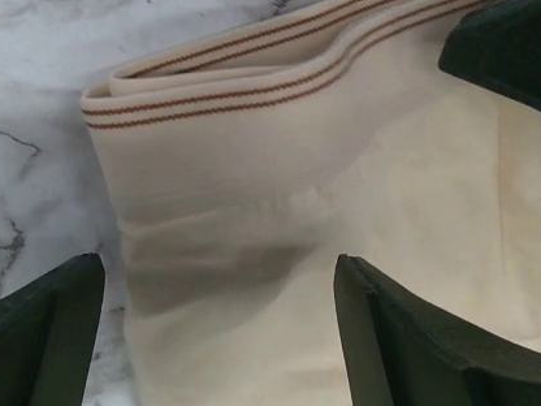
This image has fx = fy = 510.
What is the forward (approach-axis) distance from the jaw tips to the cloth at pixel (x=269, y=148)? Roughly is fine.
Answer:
3 cm
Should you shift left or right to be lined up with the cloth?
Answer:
right
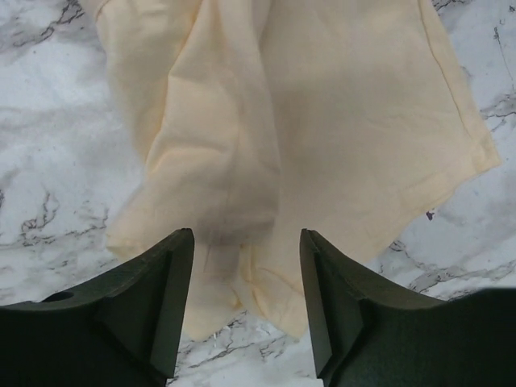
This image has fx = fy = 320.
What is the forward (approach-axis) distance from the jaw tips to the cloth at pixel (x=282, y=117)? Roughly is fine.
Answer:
8 cm
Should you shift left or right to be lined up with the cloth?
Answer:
right
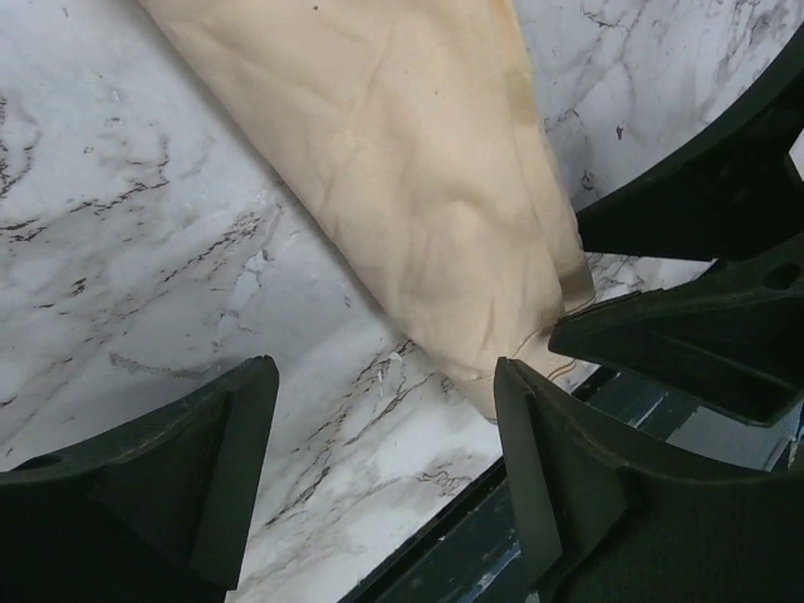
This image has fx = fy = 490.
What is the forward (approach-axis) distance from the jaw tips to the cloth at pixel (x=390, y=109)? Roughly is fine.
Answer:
5 cm
